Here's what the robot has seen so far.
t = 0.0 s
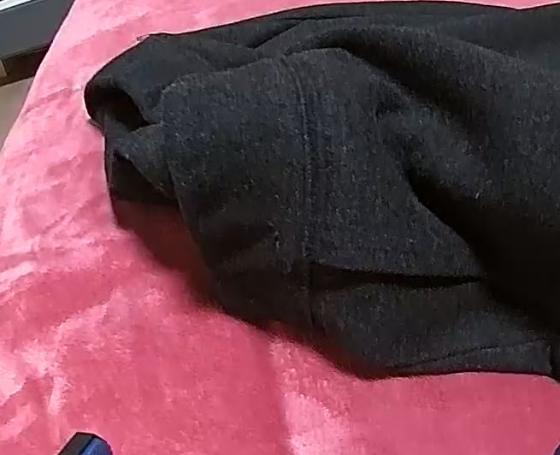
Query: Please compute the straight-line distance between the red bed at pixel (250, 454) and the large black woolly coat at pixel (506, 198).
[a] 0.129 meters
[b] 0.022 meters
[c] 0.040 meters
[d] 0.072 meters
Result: [a] 0.129 meters
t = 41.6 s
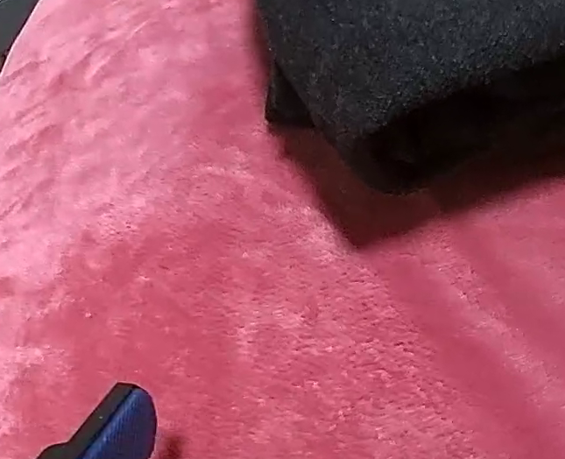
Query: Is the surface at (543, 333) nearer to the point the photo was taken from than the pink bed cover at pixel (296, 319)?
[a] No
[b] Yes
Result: [b] Yes
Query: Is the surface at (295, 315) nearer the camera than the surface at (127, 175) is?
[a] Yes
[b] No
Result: [a] Yes
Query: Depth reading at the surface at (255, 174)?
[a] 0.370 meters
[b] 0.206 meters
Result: [b] 0.206 meters
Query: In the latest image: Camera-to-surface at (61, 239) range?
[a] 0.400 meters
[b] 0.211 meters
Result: [b] 0.211 meters
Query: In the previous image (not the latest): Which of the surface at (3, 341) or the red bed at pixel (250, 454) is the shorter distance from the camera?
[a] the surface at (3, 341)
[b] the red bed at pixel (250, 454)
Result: [b] the red bed at pixel (250, 454)
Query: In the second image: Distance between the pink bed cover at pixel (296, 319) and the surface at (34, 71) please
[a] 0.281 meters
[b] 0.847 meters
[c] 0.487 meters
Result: [a] 0.281 meters
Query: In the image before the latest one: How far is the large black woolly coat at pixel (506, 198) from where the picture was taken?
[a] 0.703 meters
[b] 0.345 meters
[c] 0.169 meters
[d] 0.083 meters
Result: [c] 0.169 meters
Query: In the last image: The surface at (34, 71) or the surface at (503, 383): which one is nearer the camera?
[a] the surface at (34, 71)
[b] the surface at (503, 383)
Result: [b] the surface at (503, 383)
